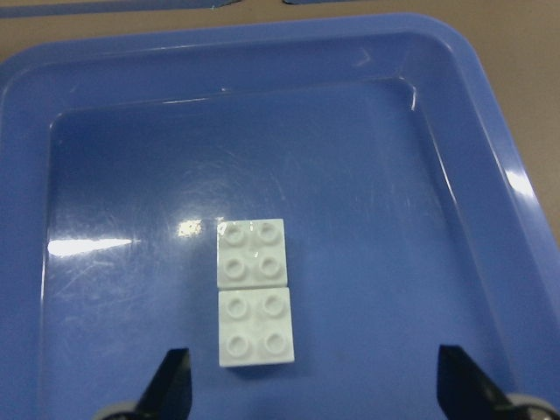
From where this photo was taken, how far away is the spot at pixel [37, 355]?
0.185m from the camera.
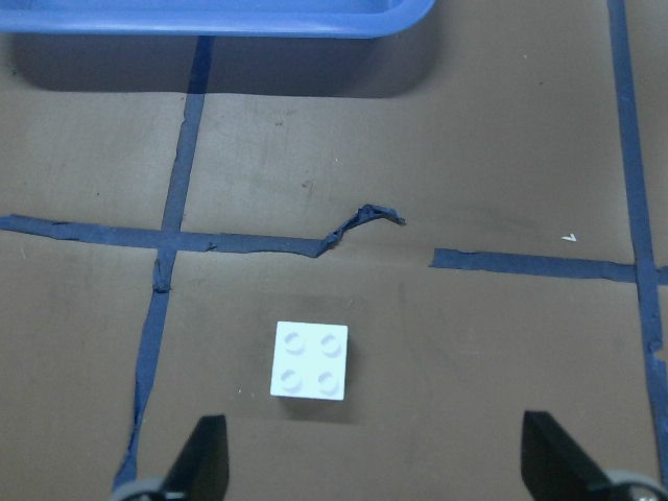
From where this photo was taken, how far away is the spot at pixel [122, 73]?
0.278m from the camera.
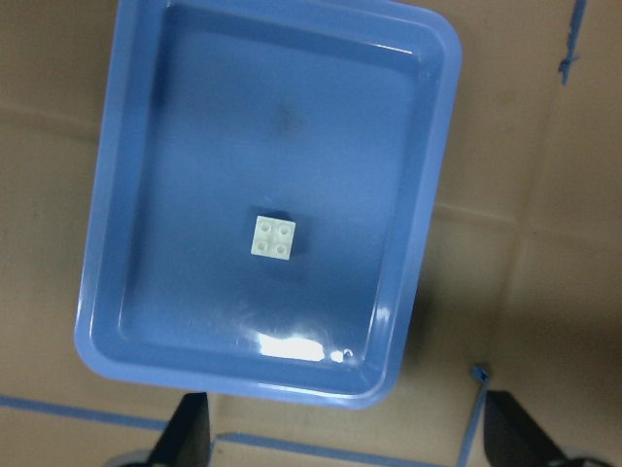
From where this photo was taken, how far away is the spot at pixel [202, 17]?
0.372m from the camera.
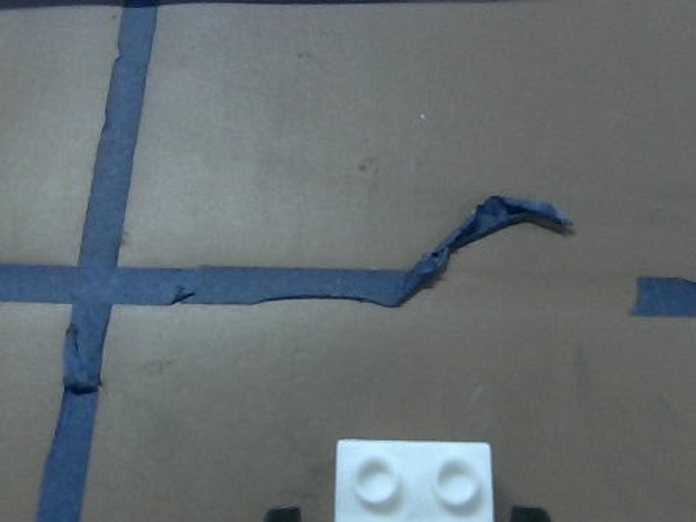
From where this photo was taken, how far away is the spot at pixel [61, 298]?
0.185m from the camera.
